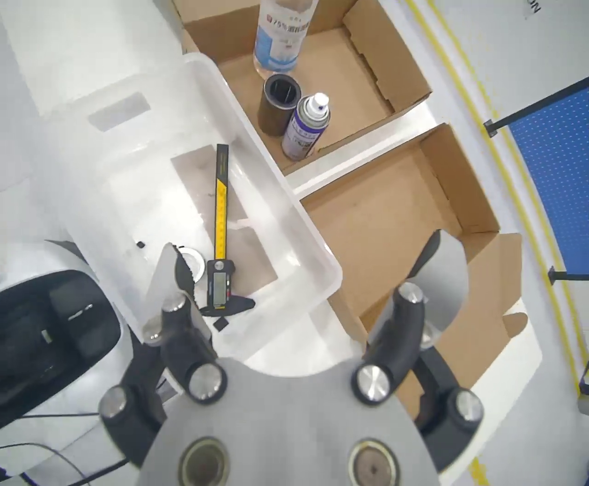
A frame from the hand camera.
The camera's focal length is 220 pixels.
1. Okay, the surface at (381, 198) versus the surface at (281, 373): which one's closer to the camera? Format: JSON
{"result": "surface at (281, 373)"}
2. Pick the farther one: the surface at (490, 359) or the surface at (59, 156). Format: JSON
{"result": "surface at (490, 359)"}
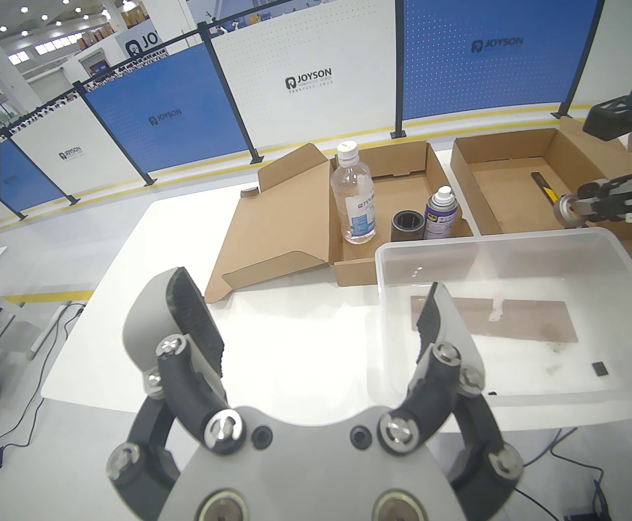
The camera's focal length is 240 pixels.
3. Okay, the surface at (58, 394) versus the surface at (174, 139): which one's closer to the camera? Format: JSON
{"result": "surface at (58, 394)"}
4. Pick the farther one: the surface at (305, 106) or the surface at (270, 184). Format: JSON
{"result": "surface at (305, 106)"}
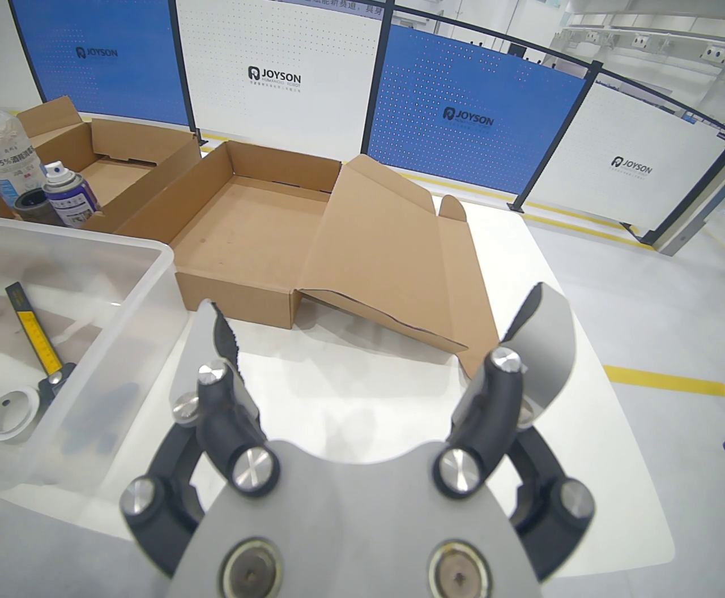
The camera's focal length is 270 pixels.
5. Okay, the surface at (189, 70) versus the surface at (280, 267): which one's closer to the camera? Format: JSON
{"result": "surface at (280, 267)"}
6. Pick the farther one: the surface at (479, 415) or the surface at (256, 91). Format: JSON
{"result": "surface at (256, 91)"}
